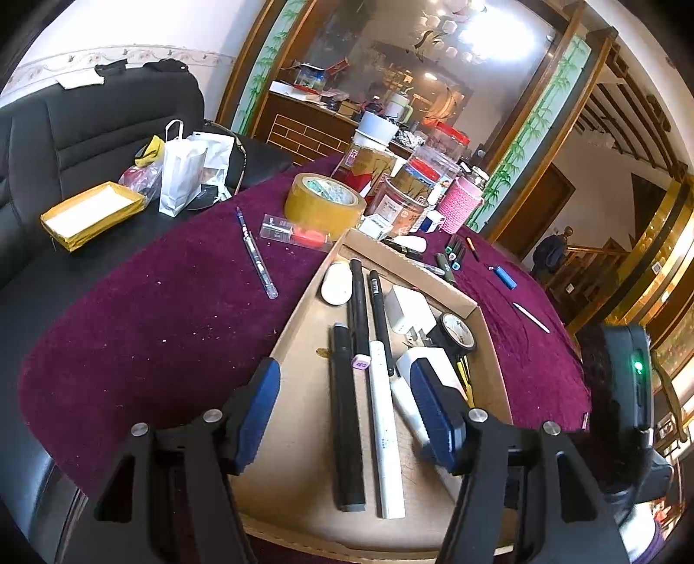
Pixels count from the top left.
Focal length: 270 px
<question>Out of pixel (x=225, y=189) and pixel (x=506, y=400), which is closer in?</question>
<answer>pixel (x=506, y=400)</answer>
<question>In terms of distance from the camera, by what margin does pixel (x=496, y=312) exceed pixel (x=422, y=386), in cm? Number only.</question>
<answer>33.2</answer>
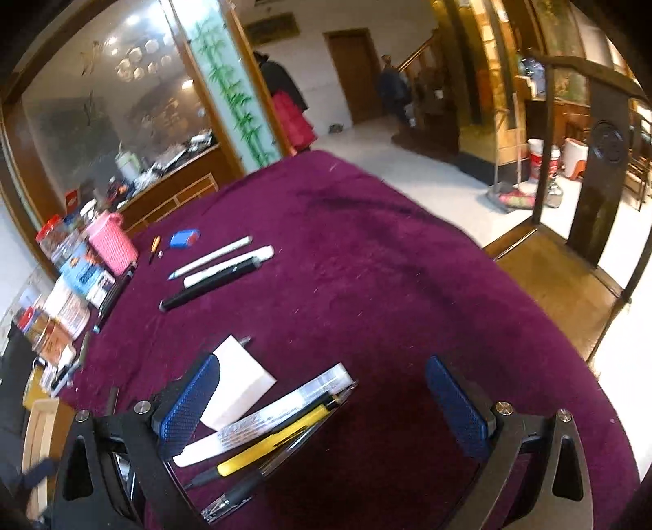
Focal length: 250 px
<question>Out of pixel (x=114, y=222) and pixel (x=226, y=155), which is closer in?</question>
<answer>pixel (x=114, y=222)</answer>
